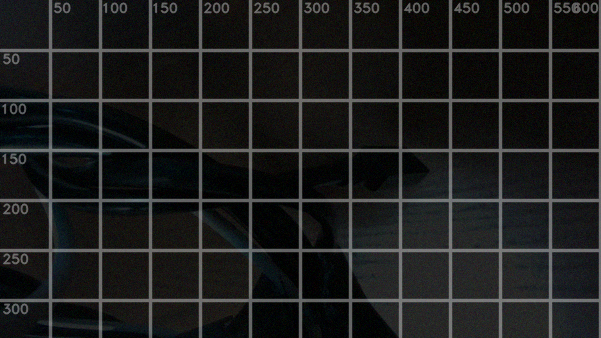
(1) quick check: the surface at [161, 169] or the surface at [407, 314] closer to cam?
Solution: surface at [161, 169]
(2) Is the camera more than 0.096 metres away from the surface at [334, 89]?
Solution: Yes.
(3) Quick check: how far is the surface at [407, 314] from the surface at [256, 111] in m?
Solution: 0.137
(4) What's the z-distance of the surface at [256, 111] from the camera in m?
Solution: 0.180
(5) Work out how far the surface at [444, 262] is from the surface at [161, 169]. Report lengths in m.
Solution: 0.131
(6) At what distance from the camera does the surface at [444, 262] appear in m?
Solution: 0.142
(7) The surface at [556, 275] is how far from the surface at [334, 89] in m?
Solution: 0.123
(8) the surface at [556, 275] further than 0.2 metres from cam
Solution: No.
